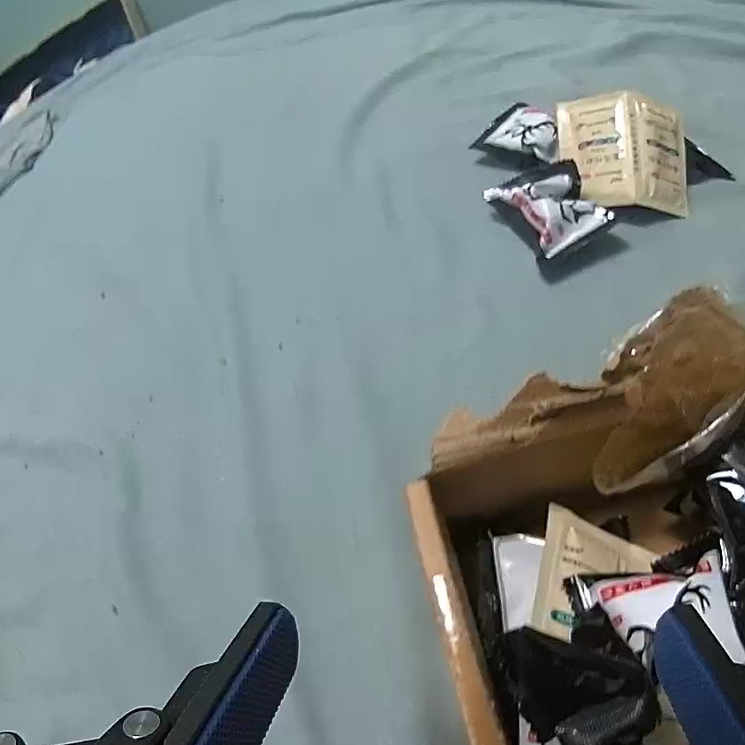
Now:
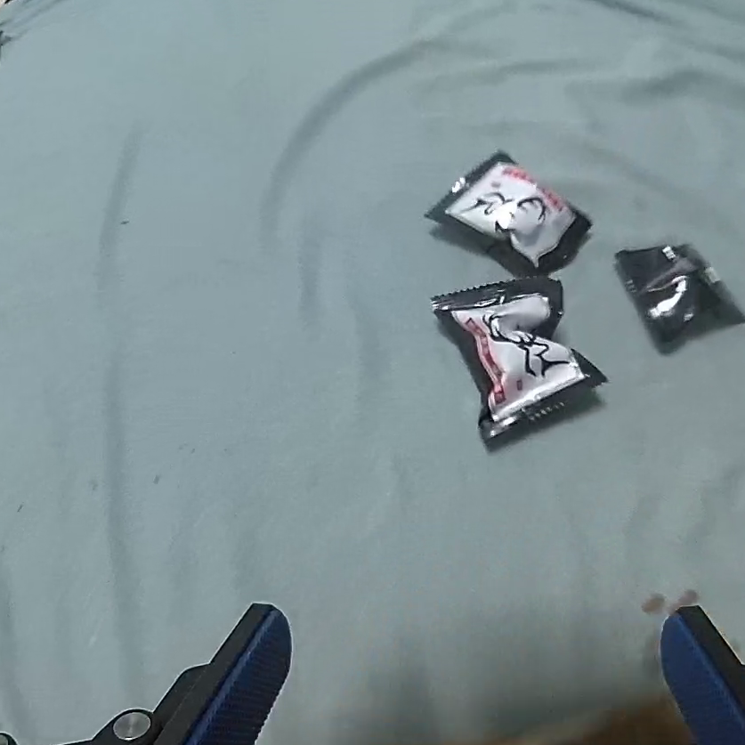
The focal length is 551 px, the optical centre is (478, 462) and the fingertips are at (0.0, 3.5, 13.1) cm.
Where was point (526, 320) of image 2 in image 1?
[556, 190]
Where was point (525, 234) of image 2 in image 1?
[545, 147]
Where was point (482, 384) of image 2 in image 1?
[533, 238]
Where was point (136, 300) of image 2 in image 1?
[244, 241]
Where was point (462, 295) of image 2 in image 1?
[506, 185]
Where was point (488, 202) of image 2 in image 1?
[514, 130]
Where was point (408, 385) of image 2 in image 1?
[478, 251]
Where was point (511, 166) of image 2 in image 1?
[527, 108]
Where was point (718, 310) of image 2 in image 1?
[706, 178]
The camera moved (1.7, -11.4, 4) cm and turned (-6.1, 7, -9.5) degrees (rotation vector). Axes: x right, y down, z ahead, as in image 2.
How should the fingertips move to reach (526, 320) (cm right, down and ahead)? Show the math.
Same point in image 1: (556, 190)
Lens distortion: too large to triangulate
Depth ≈ 22.0 cm
Right of the camera ≈ 2.0 cm
Down from the camera ≈ -5.8 cm
From the fingertips = (right, down, depth) − fingertips = (2.0, -5.8, 22.0) − (0.0, 3.5, 13.1) = (2.0, -9.3, 8.9) cm
Between the fingers? no
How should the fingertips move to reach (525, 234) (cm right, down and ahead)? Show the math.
Same point in image 1: (545, 147)
Lens distortion: too large to triangulate
Depth ≈ 24.2 cm
Right of the camera ≈ 2.2 cm
Down from the camera ≈ -10.7 cm
From the fingertips = (right, down, depth) − fingertips = (2.2, -10.7, 24.2) − (0.0, 3.5, 13.1) = (2.2, -14.2, 11.1) cm
Between the fingers? no
